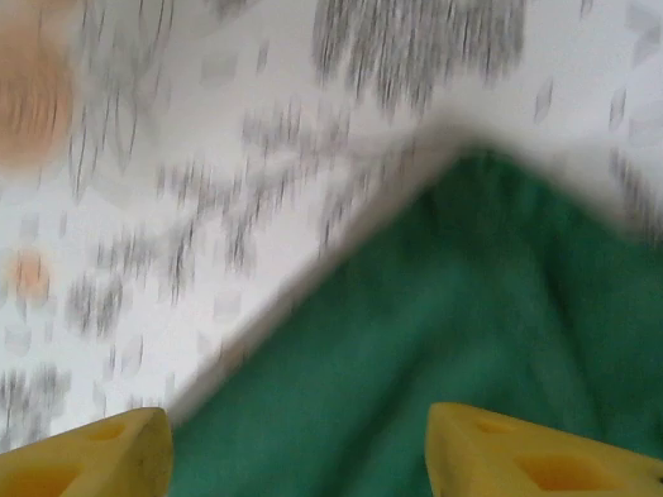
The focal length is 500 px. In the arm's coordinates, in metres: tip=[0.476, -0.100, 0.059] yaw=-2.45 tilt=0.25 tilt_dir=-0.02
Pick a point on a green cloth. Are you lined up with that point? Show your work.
Green cloth: at (496, 300)
Spot straight below the gripper: (324, 337)
Error right in the image ≈ 0.042 m
Error up in the image ≈ 0.012 m
Image right, in the arm's axes = (cos(yaw), sin(yaw)) = (cos(-2.45), sin(-2.45)) = (-0.770, -0.638)
Image up, in the arm's axes = (-sin(yaw), cos(yaw)) = (0.638, -0.770)
Move = error right * image right + error up * image up = 0.042 * (-0.770, -0.638) + 0.012 * (0.638, -0.770) = (-0.025, -0.036) m
Target = tip + move = (0.476, -0.100) + (-0.025, -0.036) = (0.451, -0.136) m
Length of the move = sqrt((-0.025)^2 + (-0.036)^2) = 0.044 m
Lined up (within 0.02 m)? 0.044 >= 0.02, so no
